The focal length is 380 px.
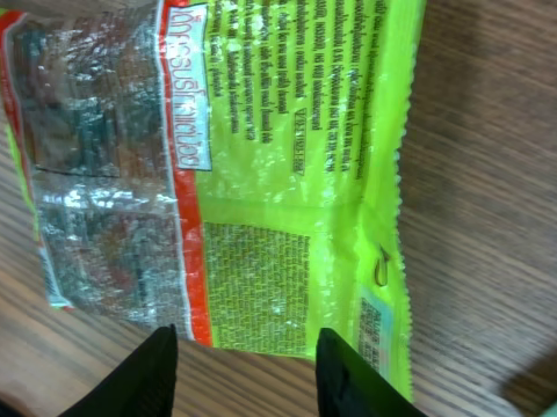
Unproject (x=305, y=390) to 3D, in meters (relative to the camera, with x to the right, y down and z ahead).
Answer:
(0.012, 0.085, 0.176)

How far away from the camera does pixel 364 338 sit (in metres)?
0.13

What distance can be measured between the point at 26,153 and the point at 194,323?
0.10 m

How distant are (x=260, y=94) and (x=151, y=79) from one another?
0.113 feet

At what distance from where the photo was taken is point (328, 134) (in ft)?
0.35

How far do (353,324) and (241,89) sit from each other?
0.289 feet

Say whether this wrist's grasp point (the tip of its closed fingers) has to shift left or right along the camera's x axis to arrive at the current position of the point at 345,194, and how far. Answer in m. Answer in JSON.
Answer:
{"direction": "right", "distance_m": 0.028}

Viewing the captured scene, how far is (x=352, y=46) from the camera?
0.10 meters

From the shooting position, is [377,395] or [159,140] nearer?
[377,395]

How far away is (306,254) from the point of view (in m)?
0.13

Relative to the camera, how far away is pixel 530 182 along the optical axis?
119 mm

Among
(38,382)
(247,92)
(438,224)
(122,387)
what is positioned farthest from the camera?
(38,382)

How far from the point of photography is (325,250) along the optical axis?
0.12 meters

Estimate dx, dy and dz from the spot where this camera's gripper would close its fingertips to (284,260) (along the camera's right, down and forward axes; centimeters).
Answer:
(1.0, -1.7, 3.4)

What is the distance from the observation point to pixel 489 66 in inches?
4.36

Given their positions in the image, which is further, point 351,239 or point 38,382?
point 38,382

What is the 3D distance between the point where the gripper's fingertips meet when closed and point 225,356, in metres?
0.10

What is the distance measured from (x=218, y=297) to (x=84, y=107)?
0.08m

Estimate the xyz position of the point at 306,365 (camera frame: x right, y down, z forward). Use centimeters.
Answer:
(1.2, 7.0, 17.0)

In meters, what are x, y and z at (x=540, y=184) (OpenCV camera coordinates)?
(0.078, -0.007, 0.119)

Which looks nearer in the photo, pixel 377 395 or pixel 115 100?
pixel 377 395

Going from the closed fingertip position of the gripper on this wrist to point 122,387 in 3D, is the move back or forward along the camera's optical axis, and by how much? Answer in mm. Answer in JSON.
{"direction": "back", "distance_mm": 34}

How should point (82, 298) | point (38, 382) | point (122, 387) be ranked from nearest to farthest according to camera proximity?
point (122, 387) → point (82, 298) → point (38, 382)

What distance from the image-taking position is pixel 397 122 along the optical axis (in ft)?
0.34

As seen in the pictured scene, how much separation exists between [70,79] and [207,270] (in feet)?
0.27

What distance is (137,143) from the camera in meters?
0.12
